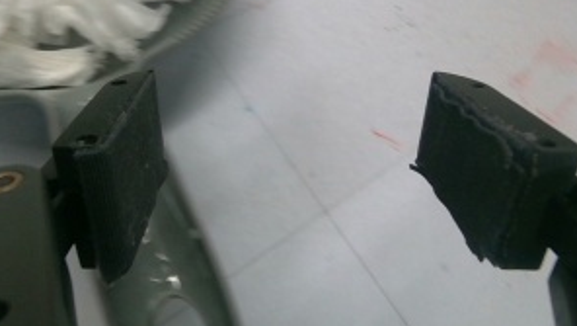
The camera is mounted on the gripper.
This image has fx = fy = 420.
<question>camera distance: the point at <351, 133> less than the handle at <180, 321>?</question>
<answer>nope</answer>
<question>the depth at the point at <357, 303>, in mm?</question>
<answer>147 millimetres</answer>
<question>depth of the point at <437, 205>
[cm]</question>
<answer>17 centimetres</answer>
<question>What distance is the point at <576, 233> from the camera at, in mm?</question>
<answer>75 millimetres</answer>
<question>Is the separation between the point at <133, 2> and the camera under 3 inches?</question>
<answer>nope</answer>
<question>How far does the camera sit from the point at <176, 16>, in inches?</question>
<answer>7 inches</answer>
